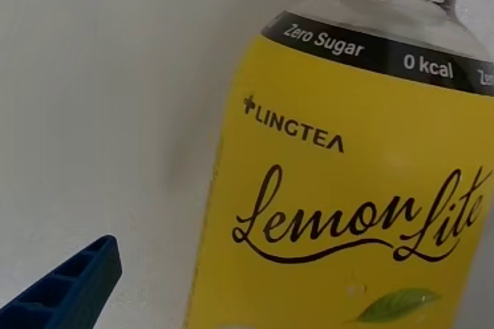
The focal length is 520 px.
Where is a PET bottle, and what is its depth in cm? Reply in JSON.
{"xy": [348, 228], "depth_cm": 9.3}
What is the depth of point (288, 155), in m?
0.10
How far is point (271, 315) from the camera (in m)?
0.10
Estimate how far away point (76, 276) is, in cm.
12.1
